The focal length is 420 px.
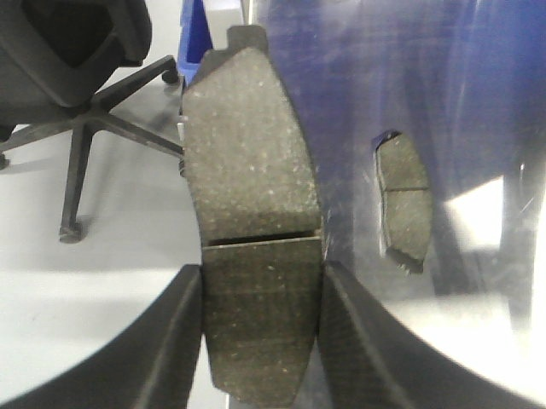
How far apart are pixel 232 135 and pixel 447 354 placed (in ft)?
0.78

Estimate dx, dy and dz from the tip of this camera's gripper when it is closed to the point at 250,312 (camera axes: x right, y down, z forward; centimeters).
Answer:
(-0.4, 0.6, 0.1)

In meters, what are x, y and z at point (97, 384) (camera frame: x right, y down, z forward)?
(-0.024, 0.030, 0.063)

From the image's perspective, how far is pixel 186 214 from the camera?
48.33 inches

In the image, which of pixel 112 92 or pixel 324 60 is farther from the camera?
pixel 112 92

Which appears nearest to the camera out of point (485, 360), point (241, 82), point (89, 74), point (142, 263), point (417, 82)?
point (241, 82)

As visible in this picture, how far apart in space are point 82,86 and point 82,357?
691 millimetres

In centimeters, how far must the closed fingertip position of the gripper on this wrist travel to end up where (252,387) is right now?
3.2

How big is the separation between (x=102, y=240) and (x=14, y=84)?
58.0cm

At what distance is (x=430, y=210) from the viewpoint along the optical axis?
1.038 ft

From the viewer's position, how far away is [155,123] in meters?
1.33

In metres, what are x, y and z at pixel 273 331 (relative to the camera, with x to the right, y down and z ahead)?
(0.003, 0.043, 0.123)

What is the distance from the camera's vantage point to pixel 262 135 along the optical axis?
0.11 meters

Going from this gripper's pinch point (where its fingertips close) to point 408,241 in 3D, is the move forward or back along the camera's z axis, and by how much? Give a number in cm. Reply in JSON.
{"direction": "forward", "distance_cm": 18.8}

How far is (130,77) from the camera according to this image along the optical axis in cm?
123.4

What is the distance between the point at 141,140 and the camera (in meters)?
1.20

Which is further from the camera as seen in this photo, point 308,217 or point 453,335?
point 453,335

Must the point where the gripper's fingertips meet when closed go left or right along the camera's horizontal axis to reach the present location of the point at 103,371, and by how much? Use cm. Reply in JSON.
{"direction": "left", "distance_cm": 2.6}

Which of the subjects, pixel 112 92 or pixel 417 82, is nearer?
pixel 417 82

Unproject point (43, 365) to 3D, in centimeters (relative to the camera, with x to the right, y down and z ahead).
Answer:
(-54.4, 45.1, 106.2)

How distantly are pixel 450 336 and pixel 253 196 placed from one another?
0.23m

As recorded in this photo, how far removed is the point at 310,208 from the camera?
0.379 feet

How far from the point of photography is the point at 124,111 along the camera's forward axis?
135.0 cm

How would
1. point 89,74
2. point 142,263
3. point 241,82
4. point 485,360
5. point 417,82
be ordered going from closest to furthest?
point 241,82, point 485,360, point 417,82, point 89,74, point 142,263

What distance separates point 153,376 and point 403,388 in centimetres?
3.8

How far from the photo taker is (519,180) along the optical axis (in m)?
0.32

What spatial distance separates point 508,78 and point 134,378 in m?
0.40
